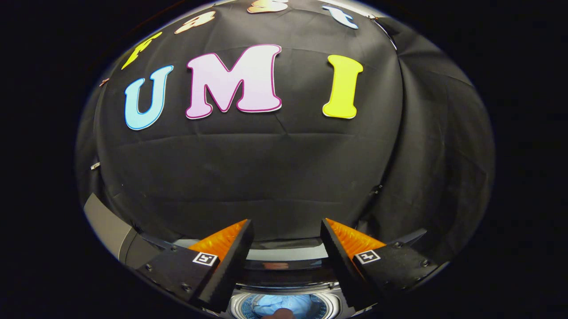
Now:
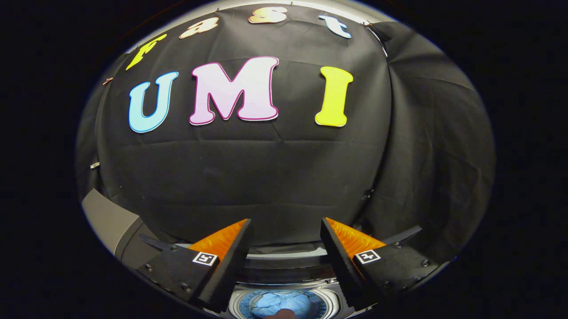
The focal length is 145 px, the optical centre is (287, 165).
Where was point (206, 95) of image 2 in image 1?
[203, 87]
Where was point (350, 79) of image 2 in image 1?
[360, 68]
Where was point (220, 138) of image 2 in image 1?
[219, 131]
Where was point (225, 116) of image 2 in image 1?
[224, 108]
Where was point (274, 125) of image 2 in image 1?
[278, 117]
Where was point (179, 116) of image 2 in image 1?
[175, 111]
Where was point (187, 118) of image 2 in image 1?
[183, 112]
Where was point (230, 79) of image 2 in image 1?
[228, 68]
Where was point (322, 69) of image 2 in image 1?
[329, 57]
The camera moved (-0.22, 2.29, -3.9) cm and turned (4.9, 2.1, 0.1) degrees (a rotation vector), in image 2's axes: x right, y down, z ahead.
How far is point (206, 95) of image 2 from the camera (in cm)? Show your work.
Same point in image 1: (203, 87)
Lens distortion: too large to triangulate
Depth by eye ≈ 42.3 cm
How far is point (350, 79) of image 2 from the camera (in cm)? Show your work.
Same point in image 1: (360, 68)
Lens distortion: too large to triangulate
Depth by eye ≈ 47.4 cm
